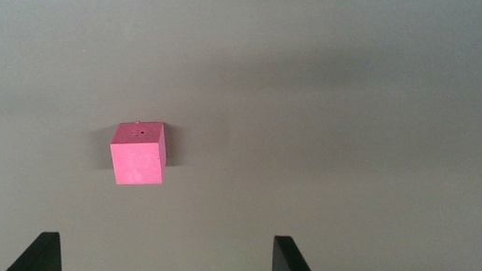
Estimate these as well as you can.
<question>How far is it, along the gripper's heading, from the fingertips to the red-pink cube near x=138, y=148 in mm? A rough figure will do. Spell it out.</question>
<answer>Two hundred seventy-eight millimetres.</answer>
<question>Right or left: which way to slide the gripper toward the red-pink cube near x=138, y=148?</question>
<answer>Left.</answer>
